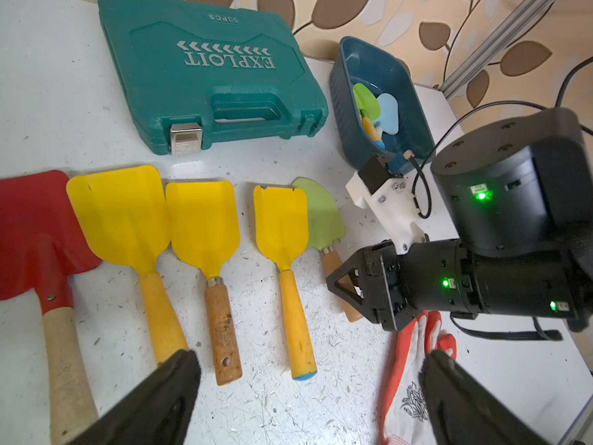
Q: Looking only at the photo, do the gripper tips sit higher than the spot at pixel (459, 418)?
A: Yes.
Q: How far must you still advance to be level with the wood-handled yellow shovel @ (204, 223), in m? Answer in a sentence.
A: To be level with the wood-handled yellow shovel @ (204, 223), the gripper must still advance 0.177 metres.
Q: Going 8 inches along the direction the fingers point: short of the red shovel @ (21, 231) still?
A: No
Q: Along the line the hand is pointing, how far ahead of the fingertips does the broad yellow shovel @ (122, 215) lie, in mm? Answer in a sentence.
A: Along where the gripper points, the separation between its tips and the broad yellow shovel @ (122, 215) is 154 millimetres.
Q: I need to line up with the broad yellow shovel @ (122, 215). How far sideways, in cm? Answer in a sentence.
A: The TCP must translate sideways to align with the broad yellow shovel @ (122, 215), by 18.2 centimetres to the left.
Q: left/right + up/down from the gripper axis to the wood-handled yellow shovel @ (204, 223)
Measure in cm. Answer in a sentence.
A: Aligning the claw with the wood-handled yellow shovel @ (204, 223) in the tool frame takes 11.5 centimetres to the left and 3.5 centimetres down.
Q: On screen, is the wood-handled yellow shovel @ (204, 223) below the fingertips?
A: No.
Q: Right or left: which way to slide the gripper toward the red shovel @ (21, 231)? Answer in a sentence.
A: Relative to the end effector, the red shovel @ (21, 231) falls on the left.
